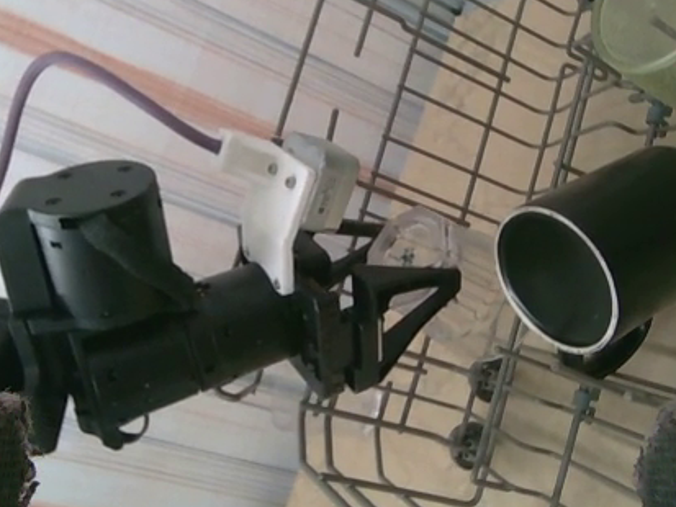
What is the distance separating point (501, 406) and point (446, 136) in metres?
0.35

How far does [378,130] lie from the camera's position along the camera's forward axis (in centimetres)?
86.0

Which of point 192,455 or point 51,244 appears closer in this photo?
point 51,244

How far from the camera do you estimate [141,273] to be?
0.910ft

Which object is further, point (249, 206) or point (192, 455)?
point (192, 455)

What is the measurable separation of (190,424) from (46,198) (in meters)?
0.61

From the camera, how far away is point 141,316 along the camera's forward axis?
0.29m

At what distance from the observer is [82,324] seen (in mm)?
285

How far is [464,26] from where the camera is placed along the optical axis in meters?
0.78

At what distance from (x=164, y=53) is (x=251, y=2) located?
12.6 cm

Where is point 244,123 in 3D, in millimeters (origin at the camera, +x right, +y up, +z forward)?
(-117, 163, 798)

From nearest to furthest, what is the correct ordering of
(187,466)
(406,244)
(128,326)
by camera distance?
(128,326) → (406,244) → (187,466)

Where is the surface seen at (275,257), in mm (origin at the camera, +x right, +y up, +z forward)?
(-31, -2, 325)

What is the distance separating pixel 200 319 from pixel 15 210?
3.95 inches

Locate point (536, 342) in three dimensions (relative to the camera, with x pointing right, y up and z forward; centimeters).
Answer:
(14.8, -6.7, 48.9)

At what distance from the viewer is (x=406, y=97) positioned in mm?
864

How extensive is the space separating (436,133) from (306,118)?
0.17 m

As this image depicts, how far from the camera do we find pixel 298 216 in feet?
1.01

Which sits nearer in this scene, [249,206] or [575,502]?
[249,206]

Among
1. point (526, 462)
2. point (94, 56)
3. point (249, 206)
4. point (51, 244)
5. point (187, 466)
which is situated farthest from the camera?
point (187, 466)

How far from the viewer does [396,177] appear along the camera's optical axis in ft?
2.84

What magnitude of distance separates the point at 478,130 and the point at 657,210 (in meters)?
0.38

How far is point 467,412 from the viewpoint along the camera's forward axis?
1.694 feet
